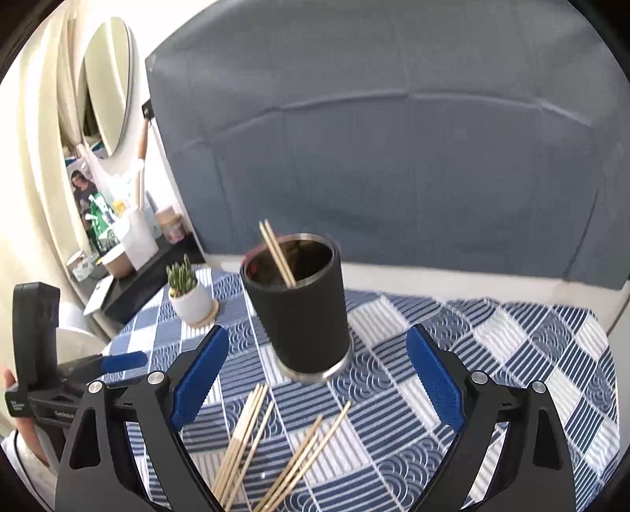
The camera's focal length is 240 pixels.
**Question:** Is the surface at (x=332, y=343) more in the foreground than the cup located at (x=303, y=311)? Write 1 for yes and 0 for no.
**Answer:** 0

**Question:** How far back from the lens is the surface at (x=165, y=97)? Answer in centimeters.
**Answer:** About 40.2 cm

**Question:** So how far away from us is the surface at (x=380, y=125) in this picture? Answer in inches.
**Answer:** About 12.0 in

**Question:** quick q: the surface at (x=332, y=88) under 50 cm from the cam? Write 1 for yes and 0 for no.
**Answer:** 1

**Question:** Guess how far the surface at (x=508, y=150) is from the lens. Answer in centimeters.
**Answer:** About 23.9 cm

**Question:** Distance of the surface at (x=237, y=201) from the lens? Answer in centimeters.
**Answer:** About 50.4 cm

